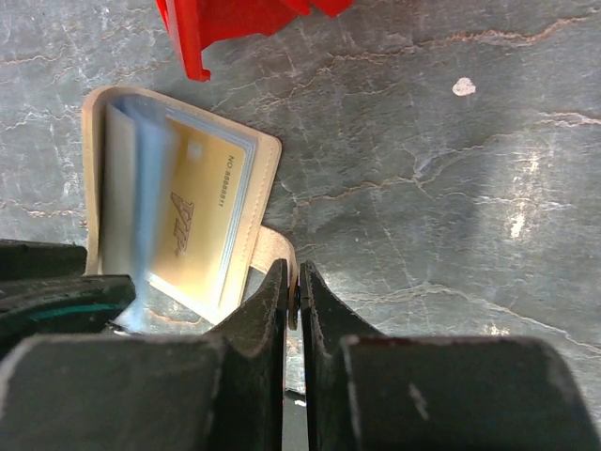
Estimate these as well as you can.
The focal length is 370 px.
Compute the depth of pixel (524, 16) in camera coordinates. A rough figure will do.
5 in.

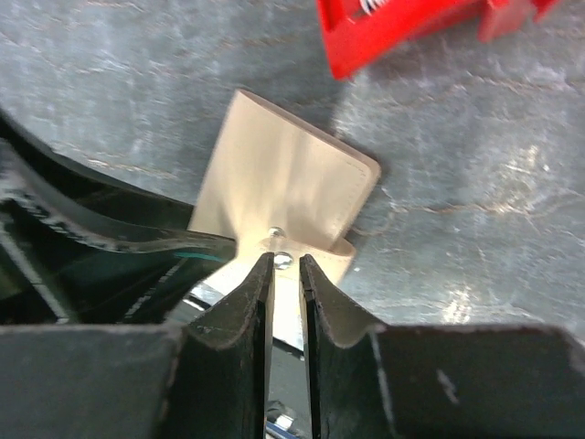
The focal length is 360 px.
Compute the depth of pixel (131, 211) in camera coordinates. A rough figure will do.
7 in.

